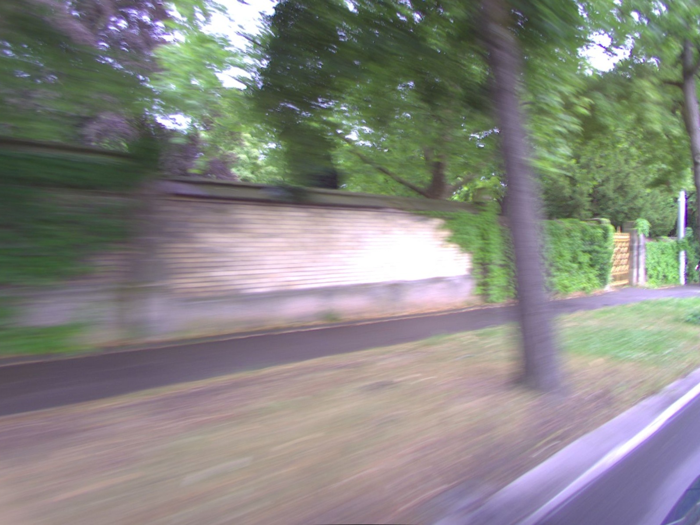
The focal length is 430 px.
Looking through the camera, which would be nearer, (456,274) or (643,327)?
(643,327)

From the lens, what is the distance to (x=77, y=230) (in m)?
6.06

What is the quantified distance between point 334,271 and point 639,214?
1847cm

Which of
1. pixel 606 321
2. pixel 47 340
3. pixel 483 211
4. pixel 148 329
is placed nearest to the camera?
pixel 47 340

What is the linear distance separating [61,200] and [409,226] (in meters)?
6.79

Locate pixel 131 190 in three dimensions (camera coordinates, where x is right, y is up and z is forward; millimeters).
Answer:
(-3178, 1010, 6438)

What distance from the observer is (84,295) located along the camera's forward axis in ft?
20.0

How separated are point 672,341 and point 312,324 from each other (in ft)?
19.1

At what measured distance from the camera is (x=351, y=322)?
8.62 meters

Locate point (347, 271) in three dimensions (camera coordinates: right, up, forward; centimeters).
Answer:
(-5, -17, 908)

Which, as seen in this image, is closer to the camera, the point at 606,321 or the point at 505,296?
the point at 606,321

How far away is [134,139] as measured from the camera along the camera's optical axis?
6246 millimetres

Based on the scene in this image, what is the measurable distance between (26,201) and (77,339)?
1.84 m

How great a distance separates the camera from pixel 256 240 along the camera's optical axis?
25.5ft

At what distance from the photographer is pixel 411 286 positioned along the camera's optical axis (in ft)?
33.6

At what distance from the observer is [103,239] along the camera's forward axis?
246 inches

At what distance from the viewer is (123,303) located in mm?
6397

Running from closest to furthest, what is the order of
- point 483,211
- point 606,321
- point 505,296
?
point 606,321, point 505,296, point 483,211

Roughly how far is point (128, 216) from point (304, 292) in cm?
328

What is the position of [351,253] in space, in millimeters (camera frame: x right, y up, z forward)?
(41, 196, 9174)

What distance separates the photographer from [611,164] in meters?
20.5

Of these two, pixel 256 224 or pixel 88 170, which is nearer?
pixel 88 170

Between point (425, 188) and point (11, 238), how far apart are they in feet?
35.7
